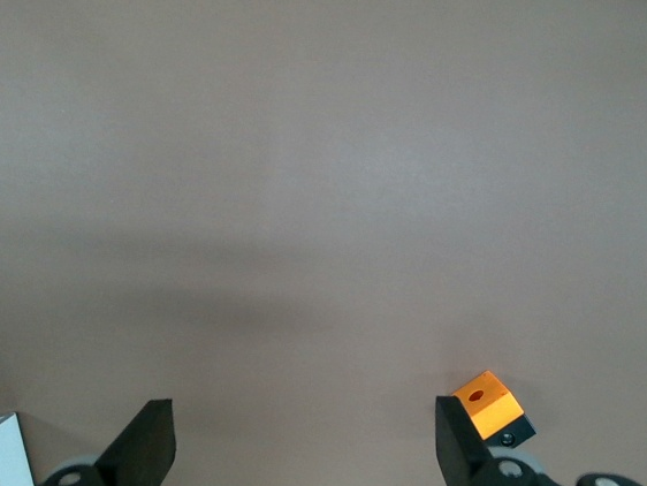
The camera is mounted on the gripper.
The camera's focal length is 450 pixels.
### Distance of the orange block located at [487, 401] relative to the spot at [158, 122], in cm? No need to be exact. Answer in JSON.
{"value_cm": 55}

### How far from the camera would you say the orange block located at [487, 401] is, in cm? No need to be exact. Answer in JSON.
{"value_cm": 55}

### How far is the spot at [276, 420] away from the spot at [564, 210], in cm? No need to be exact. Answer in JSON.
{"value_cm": 48}

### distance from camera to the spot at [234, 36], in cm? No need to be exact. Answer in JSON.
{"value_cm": 56}

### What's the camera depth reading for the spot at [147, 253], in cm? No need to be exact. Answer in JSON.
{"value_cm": 59}

